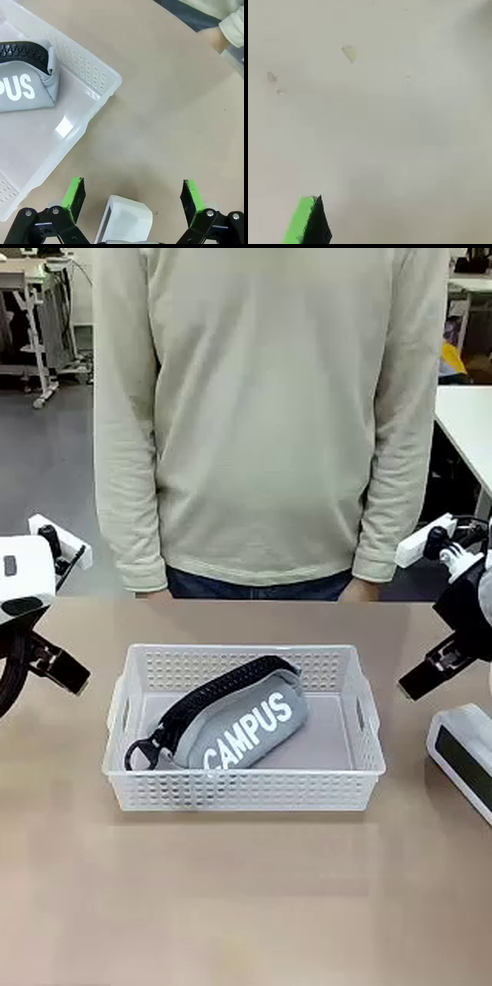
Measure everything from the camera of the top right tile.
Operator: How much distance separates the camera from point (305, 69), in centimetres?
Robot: 26.7 cm
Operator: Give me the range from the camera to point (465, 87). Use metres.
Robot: 0.238 m
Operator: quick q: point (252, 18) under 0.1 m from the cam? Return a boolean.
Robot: false
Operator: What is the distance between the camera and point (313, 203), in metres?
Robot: 0.136 m
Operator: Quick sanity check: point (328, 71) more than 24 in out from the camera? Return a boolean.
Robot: false
